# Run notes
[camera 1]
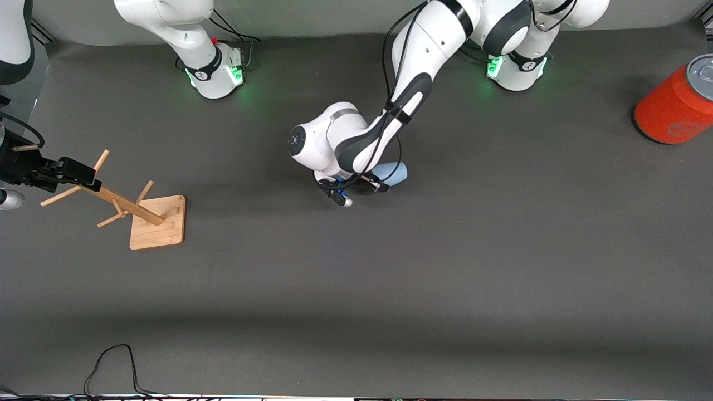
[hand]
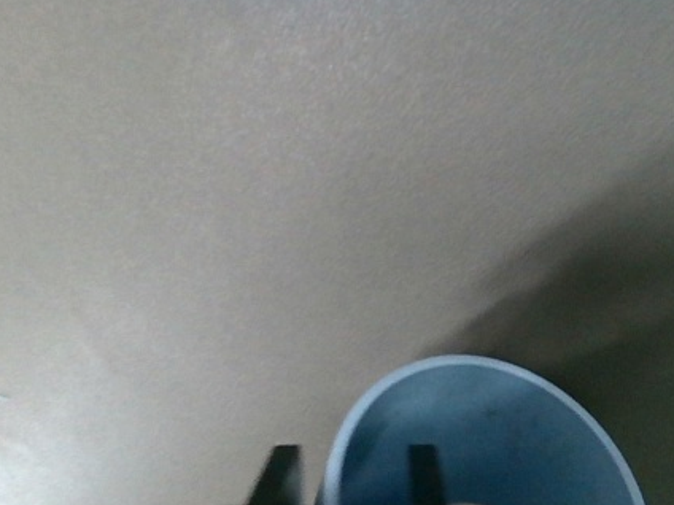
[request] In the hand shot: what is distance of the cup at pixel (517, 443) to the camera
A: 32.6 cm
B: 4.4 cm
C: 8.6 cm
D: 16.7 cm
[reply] D
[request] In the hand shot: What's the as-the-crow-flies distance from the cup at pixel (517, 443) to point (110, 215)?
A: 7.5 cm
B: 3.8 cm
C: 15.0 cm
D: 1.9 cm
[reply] C
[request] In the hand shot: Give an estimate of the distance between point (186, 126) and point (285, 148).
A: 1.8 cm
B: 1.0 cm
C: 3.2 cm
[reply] C
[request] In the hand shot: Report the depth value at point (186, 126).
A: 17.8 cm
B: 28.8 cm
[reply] A
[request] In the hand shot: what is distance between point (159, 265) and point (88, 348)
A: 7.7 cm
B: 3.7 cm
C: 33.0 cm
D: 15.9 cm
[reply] A
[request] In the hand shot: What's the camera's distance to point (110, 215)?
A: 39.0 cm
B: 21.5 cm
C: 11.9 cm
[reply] B
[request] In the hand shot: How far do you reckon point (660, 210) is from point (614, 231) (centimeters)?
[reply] 1.1 cm
